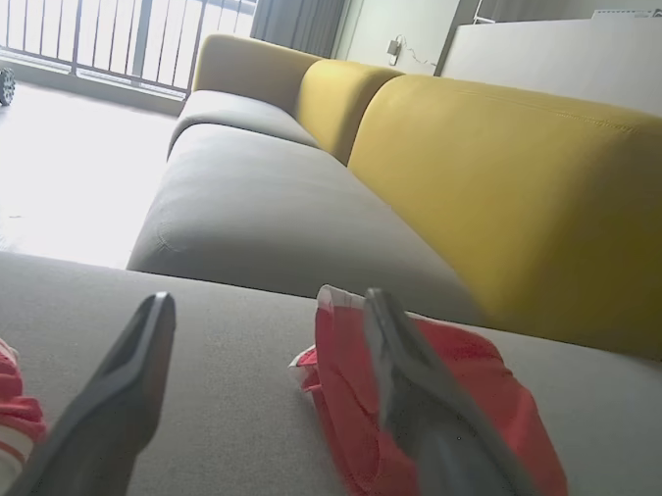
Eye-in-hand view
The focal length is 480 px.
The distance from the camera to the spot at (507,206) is 84.3 cm.
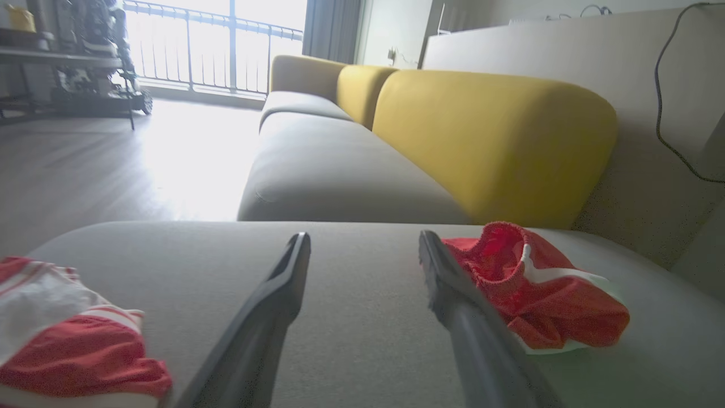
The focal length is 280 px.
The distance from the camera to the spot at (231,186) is 135.9 cm.
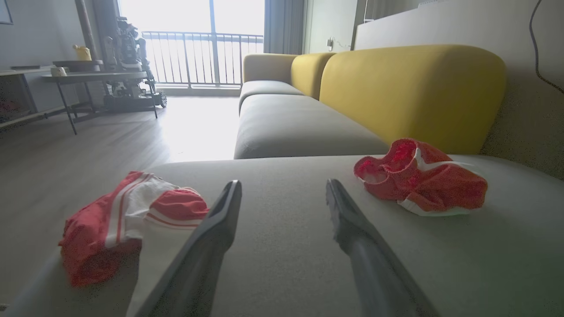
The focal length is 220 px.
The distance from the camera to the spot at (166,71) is 342.2 cm.
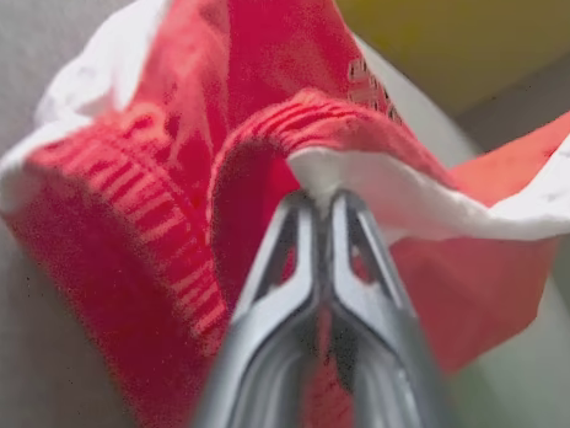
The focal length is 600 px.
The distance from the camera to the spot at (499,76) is 76.2 cm.
